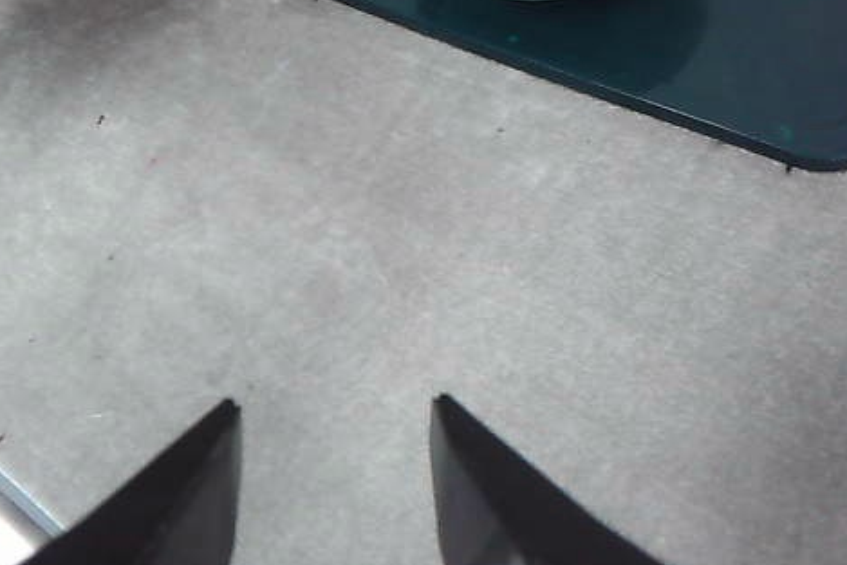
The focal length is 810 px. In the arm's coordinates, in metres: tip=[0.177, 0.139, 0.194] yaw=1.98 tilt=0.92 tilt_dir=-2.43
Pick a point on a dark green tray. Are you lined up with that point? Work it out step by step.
Dark green tray: at (748, 33)
Spot straight below the gripper: (525, 553)
Error right in the image ≈ 0.103 m
Error up in the image ≈ 0.178 m
Image right, in the arm's axes = (cos(yaw), sin(yaw)) = (cos(1.98), sin(1.98)) = (-0.398, 0.917)
Image up, in the arm's axes = (-sin(yaw), cos(yaw)) = (-0.917, -0.398)
Move = error right · image right + error up · image up = 0.103 · (-0.398, 0.917) + 0.178 · (-0.917, -0.398) = (-0.204, 0.024) m
Target = tip + move = (0.177, 0.139) + (-0.204, 0.024) = (-0.027, 0.163) m
Distance to move = √((-0.204)² + 0.024²) = 0.205 m
Lined up (within 0.02 m)? 0.205 ≥ 0.02, so no
